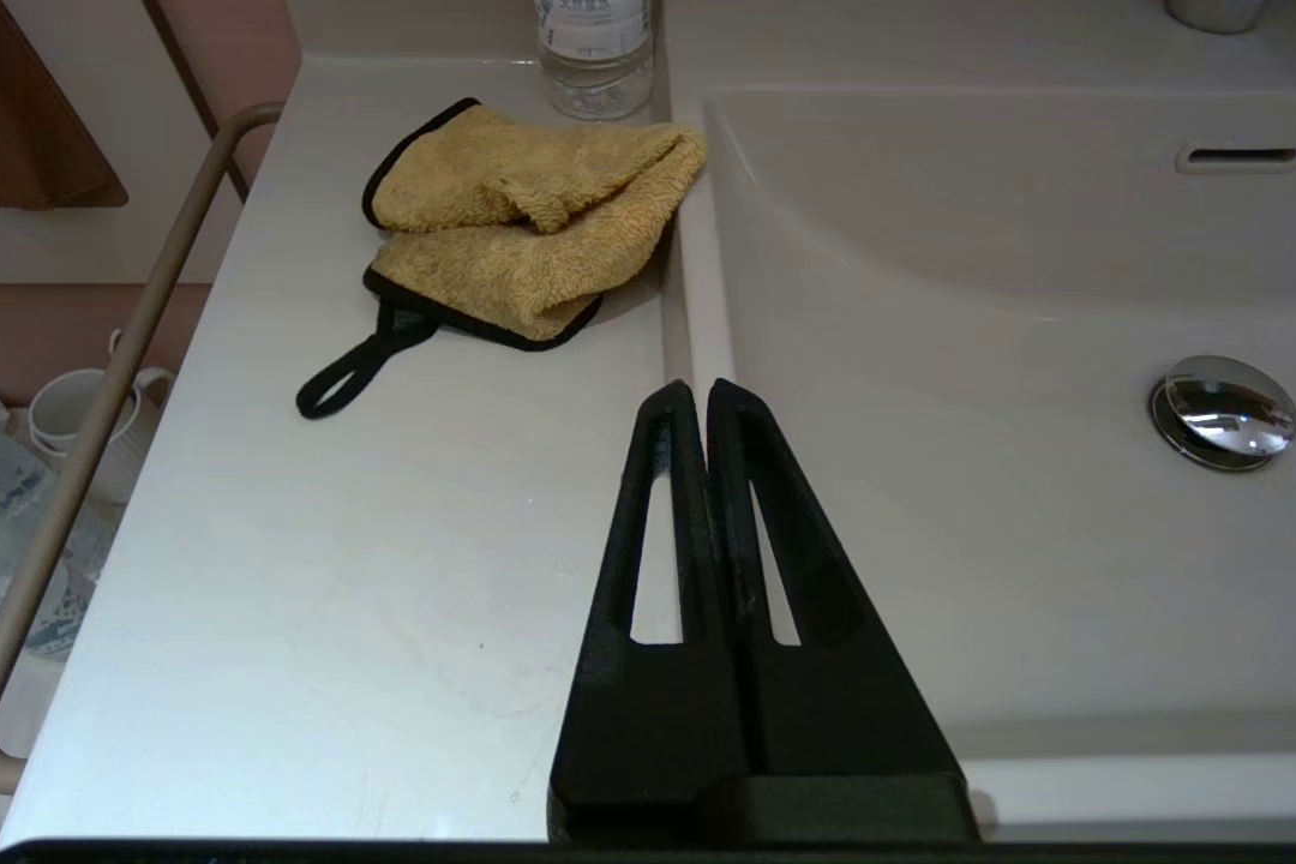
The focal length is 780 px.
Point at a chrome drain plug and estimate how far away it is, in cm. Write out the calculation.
Position in the image: (1225, 409)
Endpoints: (1175, 366), (1270, 461)
Apparent size = √((1270 - 1175)² + (461 - 366)²) = 134 px
Physical size ≈ 6.5 cm
Distance = focal length · physical size / apparent size = 780 · 6.5 / 134 = 37.8 cm
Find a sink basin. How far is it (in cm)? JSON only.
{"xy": [1002, 539], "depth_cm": 36.0}
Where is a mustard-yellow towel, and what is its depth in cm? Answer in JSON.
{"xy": [515, 227], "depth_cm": 33.9}
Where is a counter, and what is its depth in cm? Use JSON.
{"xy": [342, 577], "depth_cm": 28.5}
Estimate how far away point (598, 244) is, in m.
0.315
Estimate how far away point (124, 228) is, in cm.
66.9
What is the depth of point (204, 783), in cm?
24.3
